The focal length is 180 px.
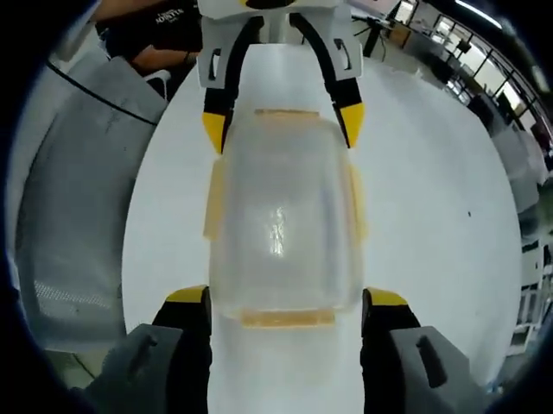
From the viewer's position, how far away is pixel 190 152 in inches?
8.81

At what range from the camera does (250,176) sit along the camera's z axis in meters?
0.193

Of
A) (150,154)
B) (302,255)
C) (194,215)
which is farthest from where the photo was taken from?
(150,154)

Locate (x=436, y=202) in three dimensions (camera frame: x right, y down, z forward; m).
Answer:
(0.250, -0.012, 0.221)

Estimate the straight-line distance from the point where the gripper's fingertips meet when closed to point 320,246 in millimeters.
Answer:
59

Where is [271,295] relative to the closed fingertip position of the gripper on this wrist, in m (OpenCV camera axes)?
(-0.022, 0.027, 0.034)

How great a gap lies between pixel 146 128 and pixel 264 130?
23.2 cm

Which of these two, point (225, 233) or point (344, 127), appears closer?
point (344, 127)

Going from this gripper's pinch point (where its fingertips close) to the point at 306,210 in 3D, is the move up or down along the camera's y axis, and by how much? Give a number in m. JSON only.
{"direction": "up", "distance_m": 0.055}

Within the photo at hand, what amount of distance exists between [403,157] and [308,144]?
16.8 cm

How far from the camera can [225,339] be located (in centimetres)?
15.5

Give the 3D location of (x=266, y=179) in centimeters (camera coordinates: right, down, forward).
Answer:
(-1.8, -3.2, 19.3)

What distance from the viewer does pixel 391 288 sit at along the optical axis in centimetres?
18.0

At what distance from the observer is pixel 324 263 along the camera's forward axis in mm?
172

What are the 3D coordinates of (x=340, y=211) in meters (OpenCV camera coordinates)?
(0.060, 0.002, 0.188)

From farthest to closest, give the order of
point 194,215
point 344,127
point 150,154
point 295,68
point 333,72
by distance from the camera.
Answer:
1. point 295,68
2. point 150,154
3. point 194,215
4. point 344,127
5. point 333,72

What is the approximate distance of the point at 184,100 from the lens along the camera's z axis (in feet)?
0.860

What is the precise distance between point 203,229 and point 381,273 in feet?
0.699

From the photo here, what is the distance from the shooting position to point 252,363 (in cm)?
14.7

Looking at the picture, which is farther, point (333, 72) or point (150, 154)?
point (150, 154)

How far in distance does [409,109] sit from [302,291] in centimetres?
42.7

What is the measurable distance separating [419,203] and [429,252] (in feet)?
0.244

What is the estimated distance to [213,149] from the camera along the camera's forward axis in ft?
0.740

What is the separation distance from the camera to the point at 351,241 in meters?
0.183

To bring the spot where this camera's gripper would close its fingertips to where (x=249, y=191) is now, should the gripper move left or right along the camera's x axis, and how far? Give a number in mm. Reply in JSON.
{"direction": "left", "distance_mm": 47}

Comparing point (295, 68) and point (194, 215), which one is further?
point (295, 68)

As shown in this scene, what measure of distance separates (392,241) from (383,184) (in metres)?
0.079
